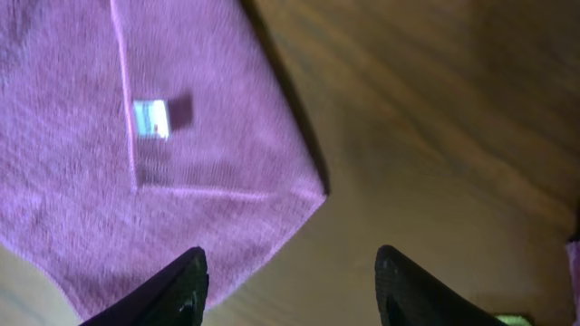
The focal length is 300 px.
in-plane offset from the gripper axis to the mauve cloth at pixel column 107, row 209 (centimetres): left 12.6 and down 4.4
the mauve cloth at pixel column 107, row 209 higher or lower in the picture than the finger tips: higher
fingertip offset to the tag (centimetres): left 8.9, up 2.1 and forward 11.4
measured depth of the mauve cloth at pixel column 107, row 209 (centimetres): 20.3
